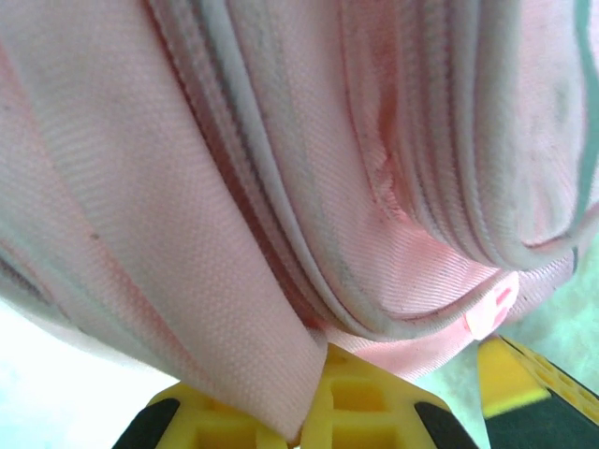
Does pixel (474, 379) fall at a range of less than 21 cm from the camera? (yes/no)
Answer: No.
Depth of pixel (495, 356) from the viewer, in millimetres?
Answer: 206 mm.
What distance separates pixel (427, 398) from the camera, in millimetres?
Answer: 65 mm.
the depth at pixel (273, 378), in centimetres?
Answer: 6.1 cm.
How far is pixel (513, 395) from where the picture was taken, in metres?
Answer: 0.189 m.
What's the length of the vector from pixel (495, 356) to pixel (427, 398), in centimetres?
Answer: 17.3 cm.
